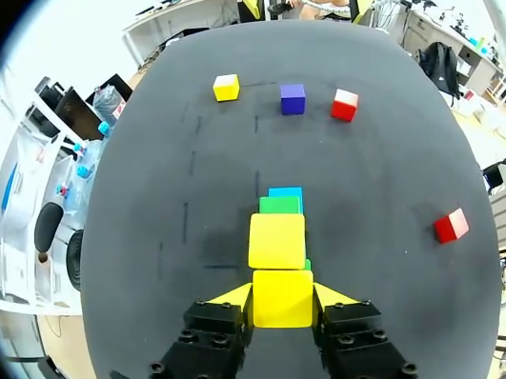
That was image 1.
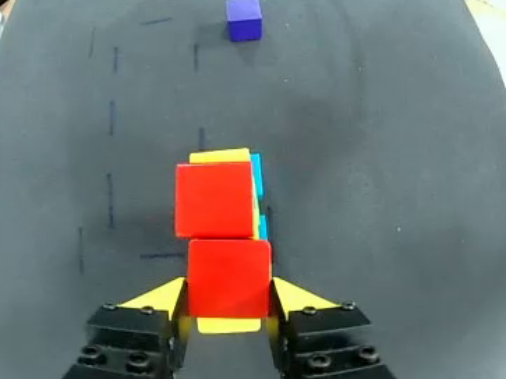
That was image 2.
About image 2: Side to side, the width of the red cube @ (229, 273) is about 3.0 cm.
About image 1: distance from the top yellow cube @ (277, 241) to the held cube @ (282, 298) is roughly 3.1 cm
